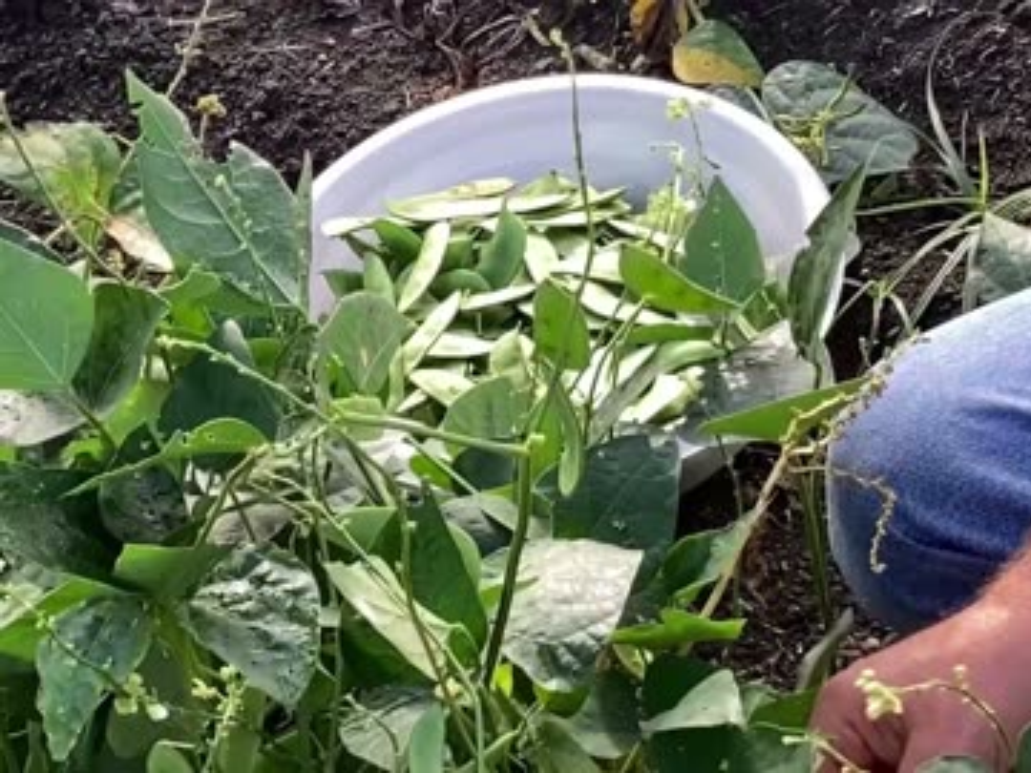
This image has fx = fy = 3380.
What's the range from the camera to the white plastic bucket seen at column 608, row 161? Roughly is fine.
around 236 cm
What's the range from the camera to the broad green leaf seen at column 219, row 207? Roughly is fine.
around 162 cm
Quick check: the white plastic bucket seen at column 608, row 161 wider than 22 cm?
yes
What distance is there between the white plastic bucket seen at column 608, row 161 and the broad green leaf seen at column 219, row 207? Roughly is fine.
around 76 cm
